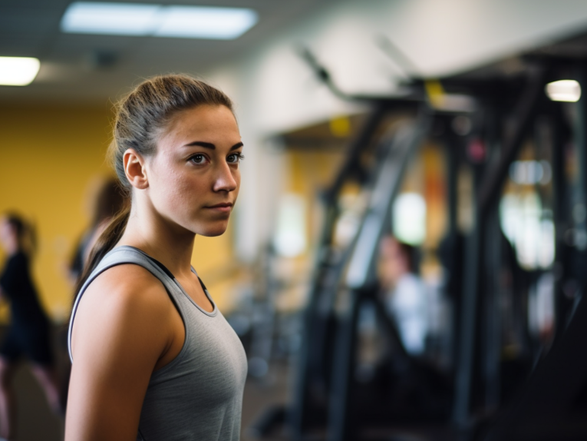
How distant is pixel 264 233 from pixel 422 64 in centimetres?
377

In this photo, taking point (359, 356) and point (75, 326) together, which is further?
point (359, 356)

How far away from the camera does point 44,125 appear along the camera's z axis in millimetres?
10104

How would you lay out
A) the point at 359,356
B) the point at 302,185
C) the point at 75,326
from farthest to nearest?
the point at 302,185, the point at 359,356, the point at 75,326

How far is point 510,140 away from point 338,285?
1.19 metres

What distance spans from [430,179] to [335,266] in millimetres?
6597

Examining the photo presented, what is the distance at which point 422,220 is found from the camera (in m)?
9.02

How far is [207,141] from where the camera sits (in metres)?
0.87

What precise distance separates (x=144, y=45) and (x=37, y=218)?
402 centimetres

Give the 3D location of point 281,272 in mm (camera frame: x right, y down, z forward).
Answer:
(-139, 635, 8504)

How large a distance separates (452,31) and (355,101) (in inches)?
43.4

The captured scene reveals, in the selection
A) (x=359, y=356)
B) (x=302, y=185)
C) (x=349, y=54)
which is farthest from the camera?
(x=302, y=185)

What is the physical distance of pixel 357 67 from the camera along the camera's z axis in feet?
18.3

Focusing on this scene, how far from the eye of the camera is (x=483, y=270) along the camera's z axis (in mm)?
3265

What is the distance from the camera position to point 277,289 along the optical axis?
6588 mm

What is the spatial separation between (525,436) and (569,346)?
16cm

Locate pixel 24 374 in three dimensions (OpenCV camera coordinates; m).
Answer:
(-2.21, 1.27, 5.82)

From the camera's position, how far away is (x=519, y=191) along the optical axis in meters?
4.77

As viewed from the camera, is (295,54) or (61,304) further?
(61,304)

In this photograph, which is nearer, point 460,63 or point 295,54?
point 460,63

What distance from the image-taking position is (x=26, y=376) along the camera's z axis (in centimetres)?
576

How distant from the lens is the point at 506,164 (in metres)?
3.14

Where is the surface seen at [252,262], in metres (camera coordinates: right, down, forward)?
(-0.44, 0.45, 7.42)
